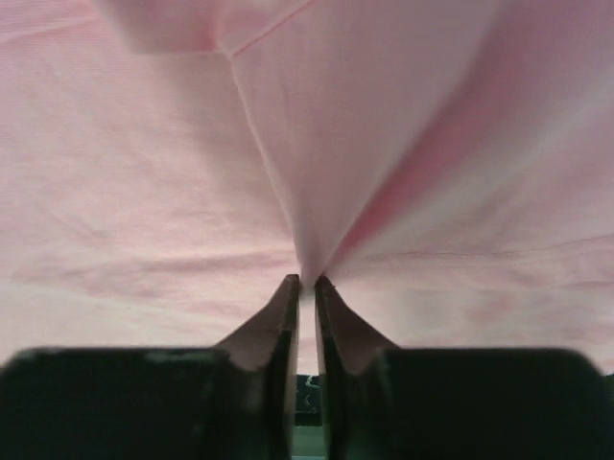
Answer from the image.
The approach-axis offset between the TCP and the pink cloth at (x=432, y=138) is 18 millimeters.
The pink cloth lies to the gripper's right.
